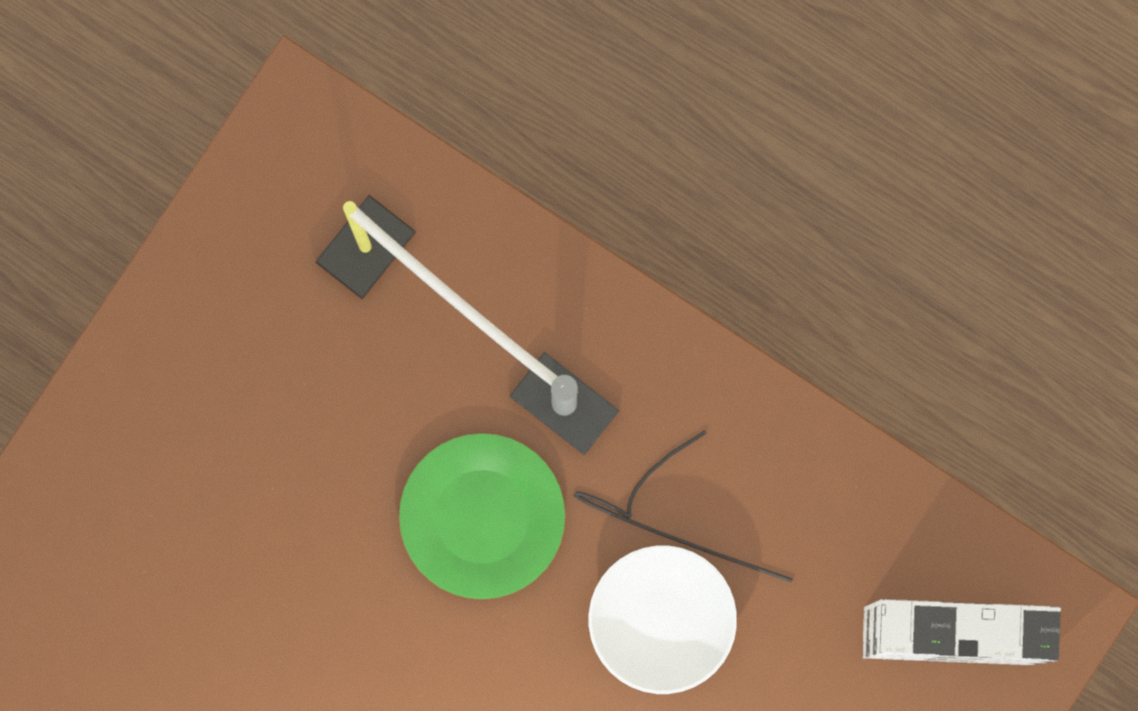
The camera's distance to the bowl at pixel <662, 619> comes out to 17.4 ft.
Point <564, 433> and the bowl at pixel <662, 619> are 0.8 ft apart.
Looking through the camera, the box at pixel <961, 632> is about 16.5 ft away.
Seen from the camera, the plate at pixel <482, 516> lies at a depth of 17.4 ft.
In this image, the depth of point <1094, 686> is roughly 20.4 ft.
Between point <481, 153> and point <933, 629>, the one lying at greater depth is point <481, 153>.
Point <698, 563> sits 17.3 ft from the camera.
